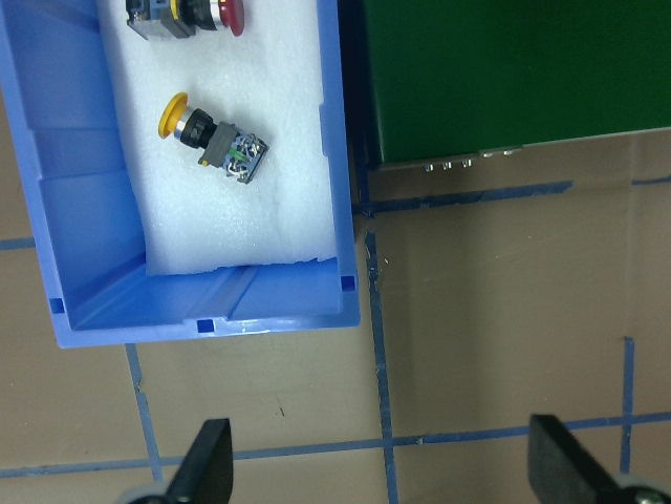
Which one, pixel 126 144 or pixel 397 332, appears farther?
pixel 397 332

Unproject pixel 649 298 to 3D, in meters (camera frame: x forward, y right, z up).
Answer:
(0.450, 0.288, -0.044)

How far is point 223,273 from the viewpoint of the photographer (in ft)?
1.357

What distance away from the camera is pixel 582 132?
35.2 centimetres

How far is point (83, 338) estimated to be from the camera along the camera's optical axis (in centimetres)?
32.5

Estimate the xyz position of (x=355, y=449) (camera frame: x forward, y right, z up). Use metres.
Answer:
(0.494, 0.016, -0.203)

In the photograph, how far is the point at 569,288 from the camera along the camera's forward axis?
17.65 inches

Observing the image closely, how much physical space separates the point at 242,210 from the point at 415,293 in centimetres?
17.5

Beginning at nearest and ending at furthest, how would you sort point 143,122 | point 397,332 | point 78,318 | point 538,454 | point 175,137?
point 538,454 → point 78,318 → point 175,137 → point 143,122 → point 397,332

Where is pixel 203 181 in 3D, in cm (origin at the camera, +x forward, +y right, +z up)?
(41.4, -11.6, 6.0)

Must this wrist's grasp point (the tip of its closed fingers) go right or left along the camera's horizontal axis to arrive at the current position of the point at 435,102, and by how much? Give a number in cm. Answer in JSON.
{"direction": "right", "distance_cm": 5.7}

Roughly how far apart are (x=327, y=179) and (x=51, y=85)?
208 millimetres

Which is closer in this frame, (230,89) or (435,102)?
(435,102)

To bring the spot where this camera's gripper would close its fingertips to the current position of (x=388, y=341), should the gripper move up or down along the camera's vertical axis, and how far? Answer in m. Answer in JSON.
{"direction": "down", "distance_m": 0.028}

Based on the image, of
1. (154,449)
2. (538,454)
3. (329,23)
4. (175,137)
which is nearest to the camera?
(538,454)

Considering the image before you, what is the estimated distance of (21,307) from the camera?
1.515 ft

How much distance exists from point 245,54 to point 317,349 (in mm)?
270

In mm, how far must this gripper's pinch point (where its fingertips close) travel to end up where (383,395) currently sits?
331

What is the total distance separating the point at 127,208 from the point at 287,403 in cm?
23.9

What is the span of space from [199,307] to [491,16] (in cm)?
28.8

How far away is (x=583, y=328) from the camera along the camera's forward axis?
45.8 centimetres

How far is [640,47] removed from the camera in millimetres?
331

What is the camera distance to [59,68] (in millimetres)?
334

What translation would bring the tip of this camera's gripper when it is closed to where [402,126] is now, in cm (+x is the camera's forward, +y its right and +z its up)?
(19.2, 3.3, 14.9)

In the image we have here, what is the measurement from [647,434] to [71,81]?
0.604 meters

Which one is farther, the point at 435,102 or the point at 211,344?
the point at 211,344

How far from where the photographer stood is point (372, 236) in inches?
17.34
